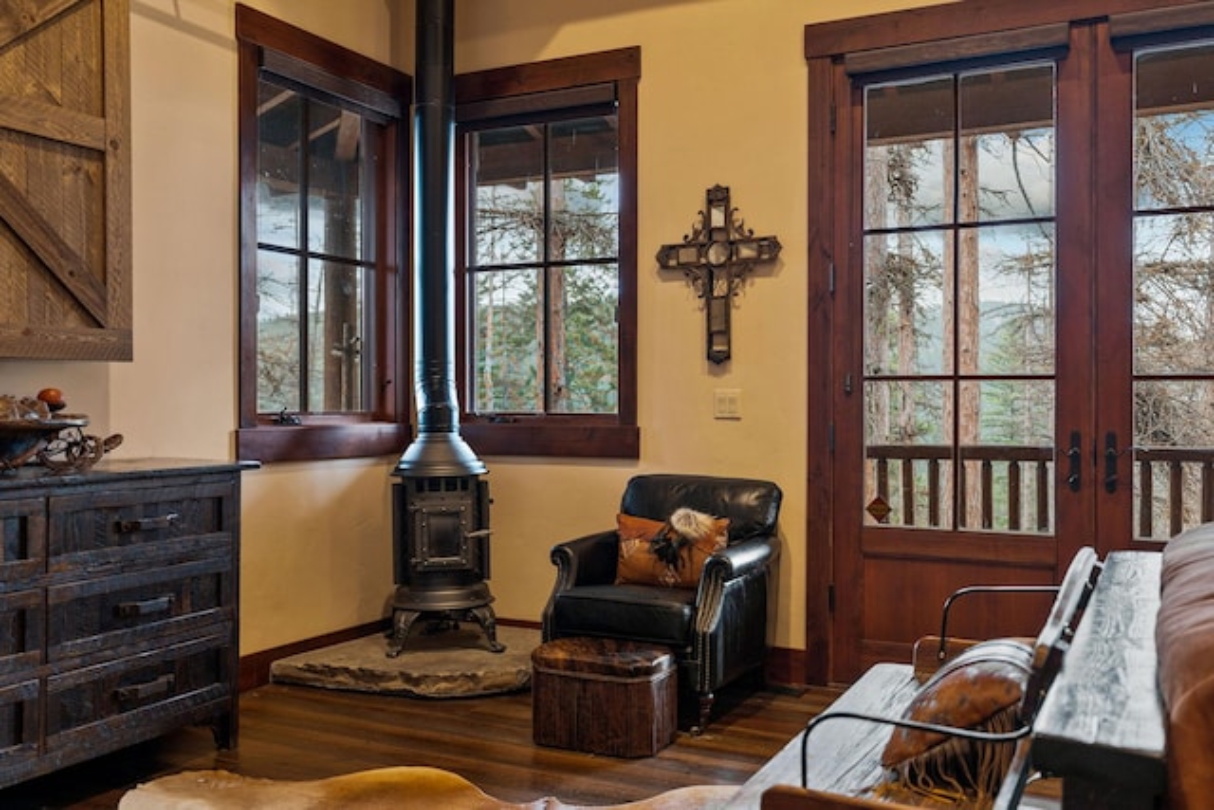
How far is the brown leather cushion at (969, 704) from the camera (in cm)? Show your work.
Edge pixels: (978, 642), (978, 803)
True size ≈ 26.7 cm
Size in pixels = 803 − 642 = 161 px
Focal length ≈ 1060 px
Distance = focal length × true size / size in pixels = 1060 × 26.7 / 161 = 175.8 cm
